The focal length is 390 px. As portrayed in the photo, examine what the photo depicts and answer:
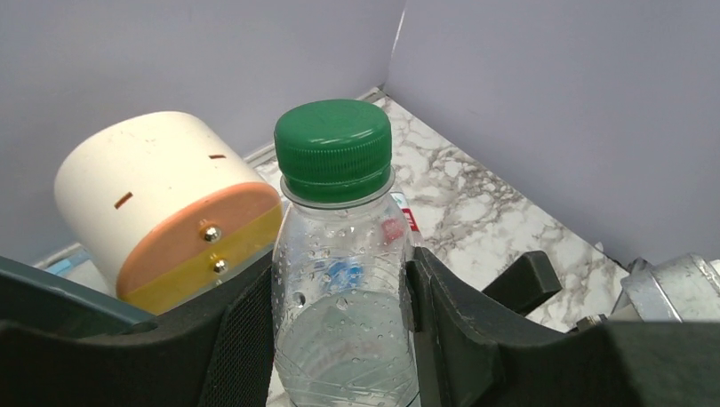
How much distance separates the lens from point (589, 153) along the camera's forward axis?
0.787 meters

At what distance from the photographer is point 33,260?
0.584m

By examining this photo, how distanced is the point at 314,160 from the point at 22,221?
2.065 feet

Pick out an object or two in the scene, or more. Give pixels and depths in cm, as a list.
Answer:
- bottle [340, 257]: 11.2 cm

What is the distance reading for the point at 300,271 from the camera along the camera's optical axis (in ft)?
0.377

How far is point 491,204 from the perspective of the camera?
0.855 metres

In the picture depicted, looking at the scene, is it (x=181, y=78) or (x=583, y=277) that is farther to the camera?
(x=583, y=277)

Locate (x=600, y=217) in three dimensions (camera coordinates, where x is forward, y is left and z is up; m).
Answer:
(0.839, -0.533, -0.030)

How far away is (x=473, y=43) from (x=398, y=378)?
85.5cm

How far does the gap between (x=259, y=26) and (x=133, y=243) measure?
40.5 cm

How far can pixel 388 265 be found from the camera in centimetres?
11.8

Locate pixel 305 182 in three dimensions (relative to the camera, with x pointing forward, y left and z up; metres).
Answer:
(0.103, 0.015, 0.006)

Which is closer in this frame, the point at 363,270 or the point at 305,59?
the point at 363,270

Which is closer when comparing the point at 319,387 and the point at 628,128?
the point at 319,387

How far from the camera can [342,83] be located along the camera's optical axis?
91.2 centimetres

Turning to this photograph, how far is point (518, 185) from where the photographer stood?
3.078 feet

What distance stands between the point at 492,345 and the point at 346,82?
0.922 meters

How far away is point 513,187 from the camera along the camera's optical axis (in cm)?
93.2
